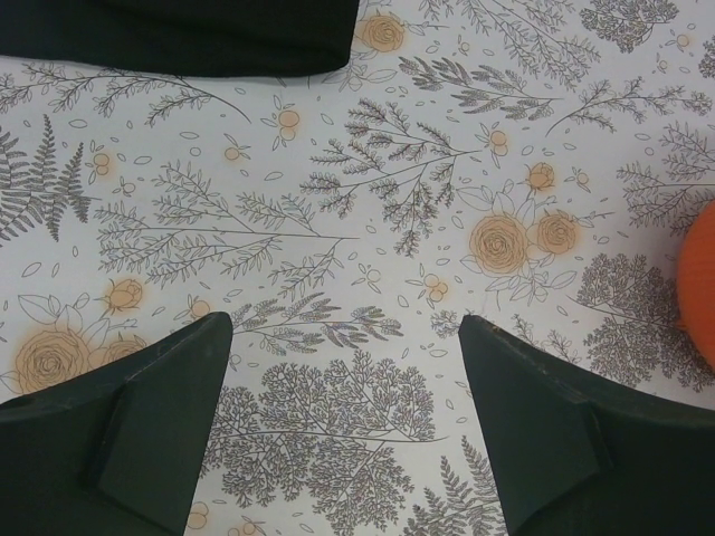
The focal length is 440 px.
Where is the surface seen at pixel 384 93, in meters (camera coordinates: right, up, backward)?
(0.024, 0.118, -0.287)

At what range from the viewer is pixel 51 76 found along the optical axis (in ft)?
0.876

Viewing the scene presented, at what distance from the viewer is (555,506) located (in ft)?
0.272

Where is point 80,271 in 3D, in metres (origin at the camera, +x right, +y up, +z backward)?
(-0.158, 0.000, -0.257)

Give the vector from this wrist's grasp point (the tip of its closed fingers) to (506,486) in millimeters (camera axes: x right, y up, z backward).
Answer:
(41, -36, 41)

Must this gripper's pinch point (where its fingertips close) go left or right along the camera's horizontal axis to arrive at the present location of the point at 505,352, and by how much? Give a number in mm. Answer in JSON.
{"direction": "right", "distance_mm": 41}

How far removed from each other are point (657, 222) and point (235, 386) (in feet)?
0.981

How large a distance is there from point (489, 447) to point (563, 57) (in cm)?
29.1

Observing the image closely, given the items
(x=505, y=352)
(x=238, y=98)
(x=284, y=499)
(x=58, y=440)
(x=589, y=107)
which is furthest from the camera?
(x=589, y=107)

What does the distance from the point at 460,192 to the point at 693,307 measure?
15.6 cm

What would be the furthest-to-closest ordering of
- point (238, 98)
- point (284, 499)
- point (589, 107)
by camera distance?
1. point (589, 107)
2. point (238, 98)
3. point (284, 499)

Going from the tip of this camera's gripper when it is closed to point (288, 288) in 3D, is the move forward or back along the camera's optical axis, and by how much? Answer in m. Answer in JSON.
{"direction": "forward", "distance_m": 0.118}

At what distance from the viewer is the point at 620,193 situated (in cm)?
29.6

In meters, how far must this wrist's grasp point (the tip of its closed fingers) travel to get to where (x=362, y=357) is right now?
0.124

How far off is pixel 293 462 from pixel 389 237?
148 millimetres

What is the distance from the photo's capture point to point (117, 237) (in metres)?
0.261

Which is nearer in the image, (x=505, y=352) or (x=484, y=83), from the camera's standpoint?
(x=505, y=352)

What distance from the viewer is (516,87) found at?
29.7 cm

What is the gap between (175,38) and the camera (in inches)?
10.46

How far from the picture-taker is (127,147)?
0.267 meters

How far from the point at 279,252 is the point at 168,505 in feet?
0.592

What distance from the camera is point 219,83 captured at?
277 mm

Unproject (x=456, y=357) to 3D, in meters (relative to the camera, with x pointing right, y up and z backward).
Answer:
(0.067, -0.054, -0.273)

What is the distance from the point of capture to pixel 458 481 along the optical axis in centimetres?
26.6

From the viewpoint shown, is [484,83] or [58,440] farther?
[484,83]

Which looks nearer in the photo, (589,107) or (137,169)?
(137,169)

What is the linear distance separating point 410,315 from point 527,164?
0.129m
